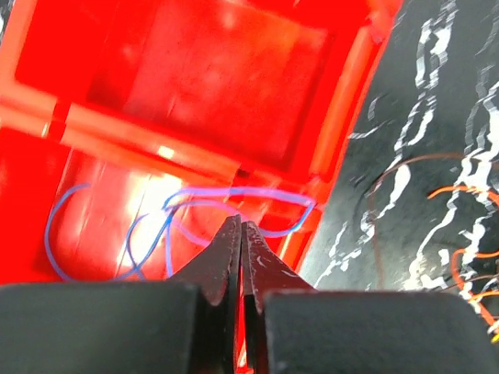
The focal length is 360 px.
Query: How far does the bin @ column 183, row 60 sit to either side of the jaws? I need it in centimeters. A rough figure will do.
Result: left: 4
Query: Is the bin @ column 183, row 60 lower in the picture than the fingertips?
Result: no
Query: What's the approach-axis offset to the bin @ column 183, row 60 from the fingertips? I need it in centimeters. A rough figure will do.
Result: 13
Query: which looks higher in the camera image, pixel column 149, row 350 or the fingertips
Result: the fingertips
